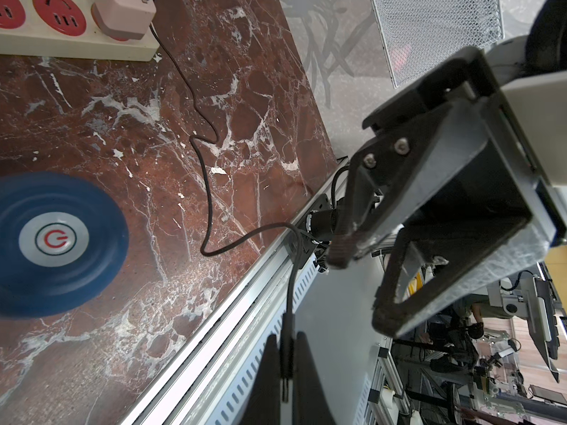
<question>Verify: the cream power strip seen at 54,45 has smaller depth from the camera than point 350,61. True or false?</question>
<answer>true</answer>
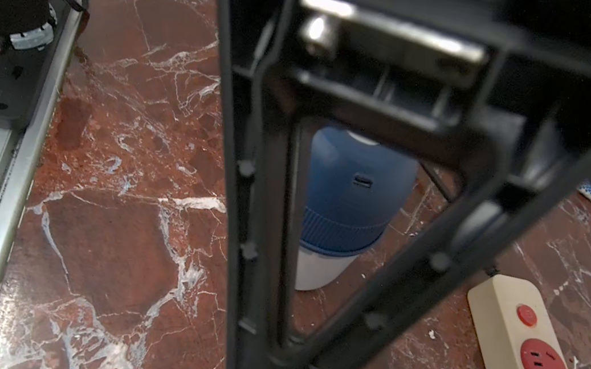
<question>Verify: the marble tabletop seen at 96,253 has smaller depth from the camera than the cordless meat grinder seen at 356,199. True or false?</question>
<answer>false</answer>
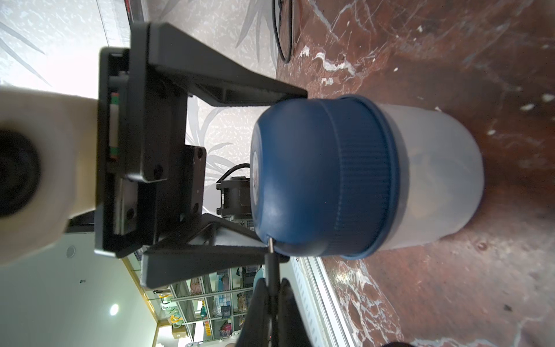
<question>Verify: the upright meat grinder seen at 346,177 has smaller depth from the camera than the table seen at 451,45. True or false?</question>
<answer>true</answer>
